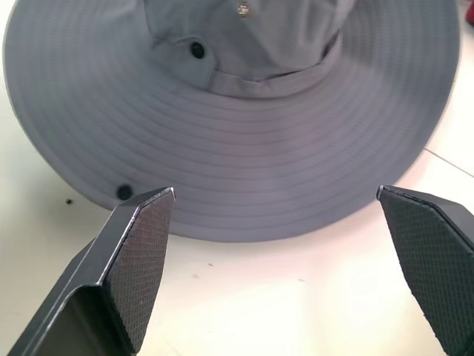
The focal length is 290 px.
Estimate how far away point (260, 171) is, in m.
0.155
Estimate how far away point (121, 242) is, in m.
0.063
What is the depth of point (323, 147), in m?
0.165
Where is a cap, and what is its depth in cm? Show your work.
Location: (244, 112)
Edges: (19, 121), (438, 121)
Size in the image = 438 − 19 = 419 px
Physical size ≈ 23.3 cm
Depth = focal length × physical size ÷ size in the image = 290 × 23.3 ÷ 419 = 16.1 cm
